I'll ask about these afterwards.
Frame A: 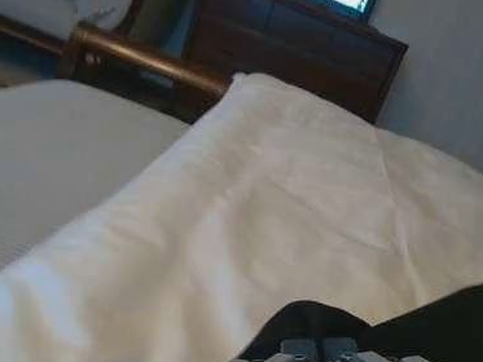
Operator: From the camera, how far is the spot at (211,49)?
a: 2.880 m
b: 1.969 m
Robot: a
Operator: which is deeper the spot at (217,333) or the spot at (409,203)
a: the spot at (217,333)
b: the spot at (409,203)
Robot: b
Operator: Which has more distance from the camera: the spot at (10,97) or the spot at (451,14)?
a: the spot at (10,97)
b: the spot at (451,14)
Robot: b
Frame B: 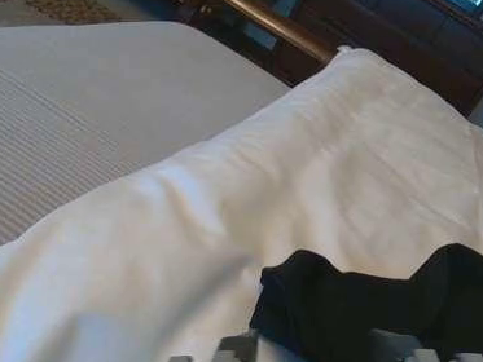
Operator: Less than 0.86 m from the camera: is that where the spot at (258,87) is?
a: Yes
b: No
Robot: b
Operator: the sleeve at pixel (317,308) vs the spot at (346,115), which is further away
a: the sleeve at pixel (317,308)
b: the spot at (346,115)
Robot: b
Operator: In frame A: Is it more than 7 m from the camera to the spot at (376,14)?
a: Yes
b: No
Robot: b
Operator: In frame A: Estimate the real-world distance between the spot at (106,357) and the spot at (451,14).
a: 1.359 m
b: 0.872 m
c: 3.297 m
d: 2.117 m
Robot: c
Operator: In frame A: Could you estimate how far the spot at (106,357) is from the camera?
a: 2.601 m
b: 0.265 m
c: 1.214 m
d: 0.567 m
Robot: b
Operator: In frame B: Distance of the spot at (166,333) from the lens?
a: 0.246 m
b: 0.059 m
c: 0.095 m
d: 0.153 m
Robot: a
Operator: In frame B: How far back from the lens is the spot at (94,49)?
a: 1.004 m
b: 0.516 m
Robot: a
